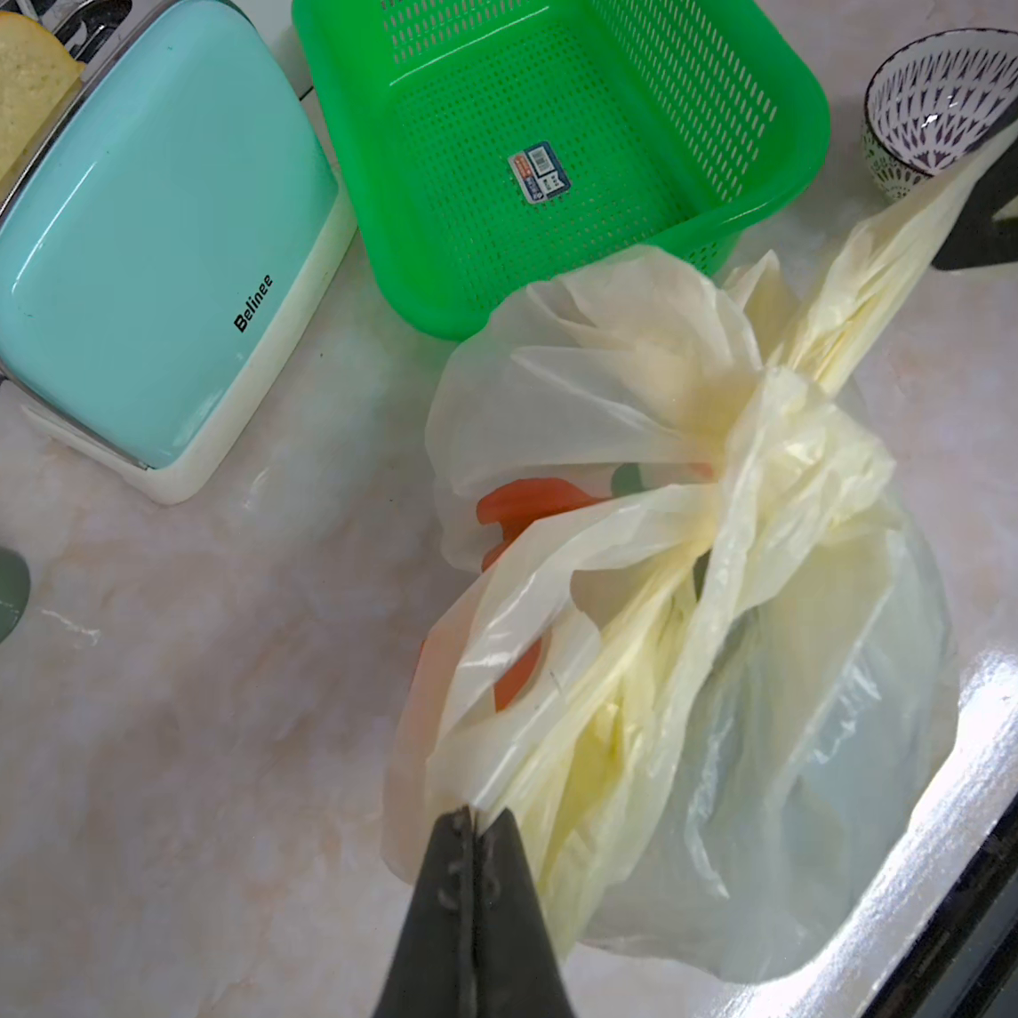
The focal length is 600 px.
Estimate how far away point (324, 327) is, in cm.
46.6
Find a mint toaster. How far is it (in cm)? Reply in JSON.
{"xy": [138, 279], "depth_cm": 33.8}
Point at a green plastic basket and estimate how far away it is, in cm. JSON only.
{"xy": [671, 101], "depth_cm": 44.0}
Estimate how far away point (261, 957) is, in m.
0.34
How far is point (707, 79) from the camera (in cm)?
40.1
